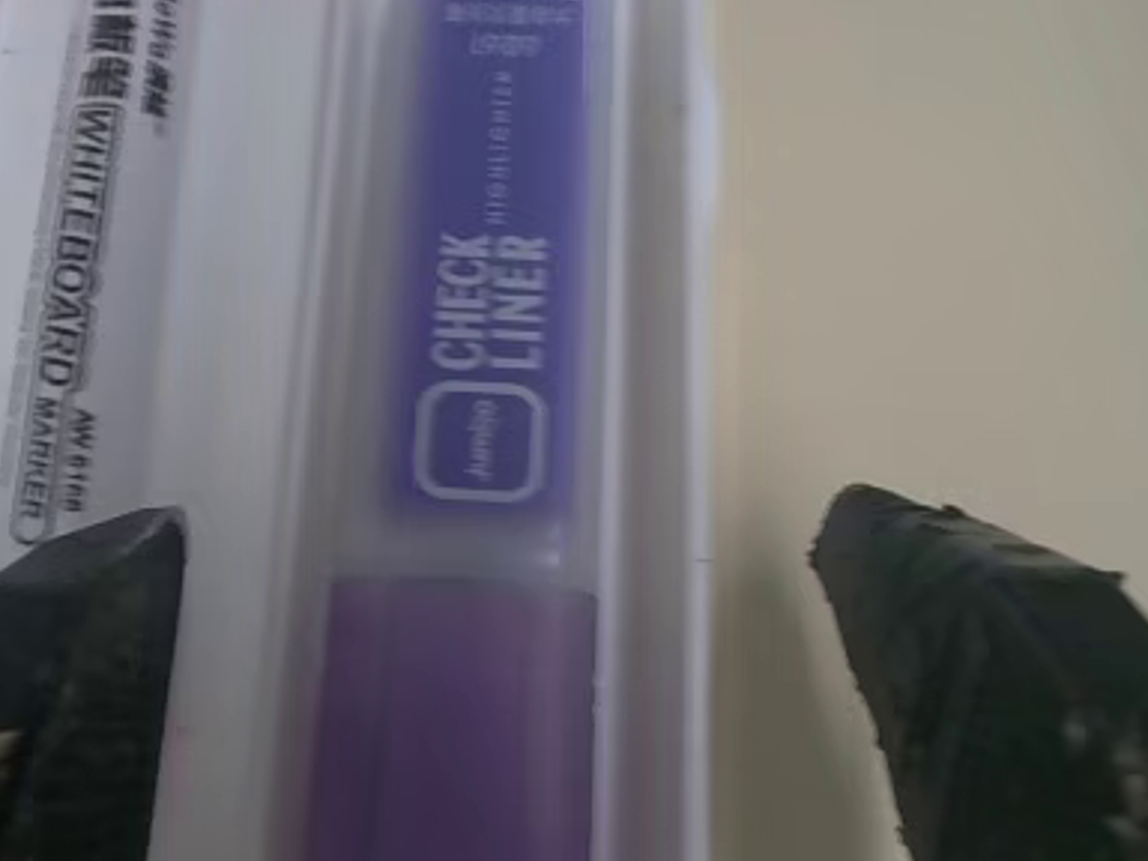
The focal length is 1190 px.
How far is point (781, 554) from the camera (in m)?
0.13
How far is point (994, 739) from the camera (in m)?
0.08
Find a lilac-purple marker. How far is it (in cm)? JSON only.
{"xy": [452, 784], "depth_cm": 10.5}
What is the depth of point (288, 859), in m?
0.11
